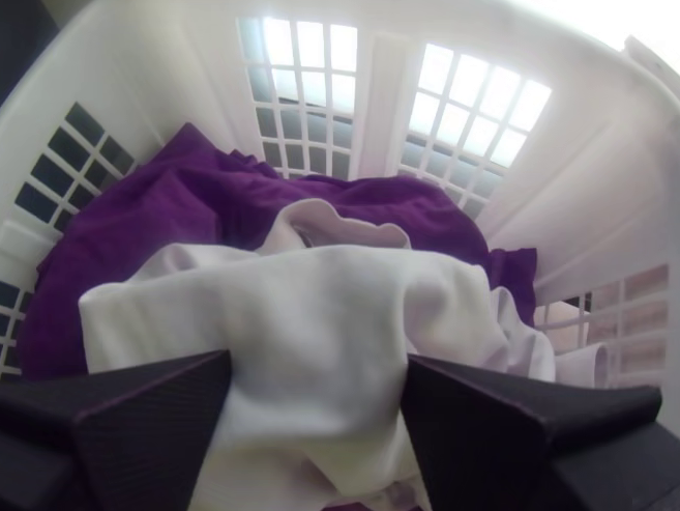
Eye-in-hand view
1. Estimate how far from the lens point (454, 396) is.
7.0 cm
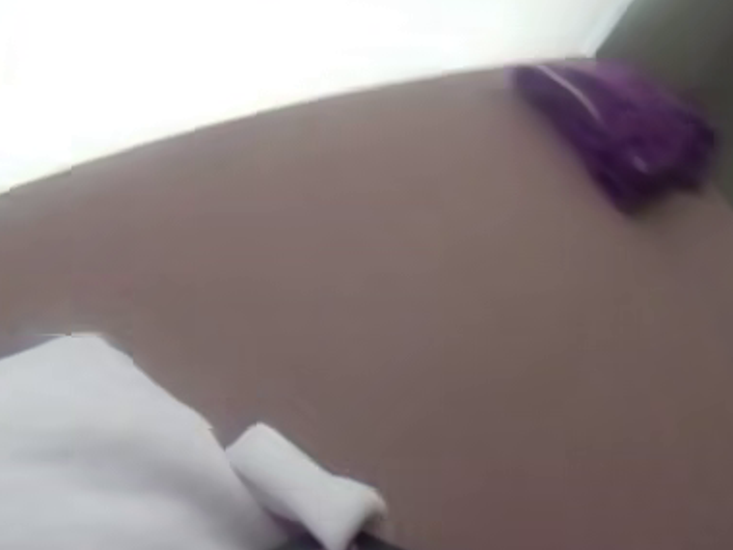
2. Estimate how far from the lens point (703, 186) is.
84.7 cm
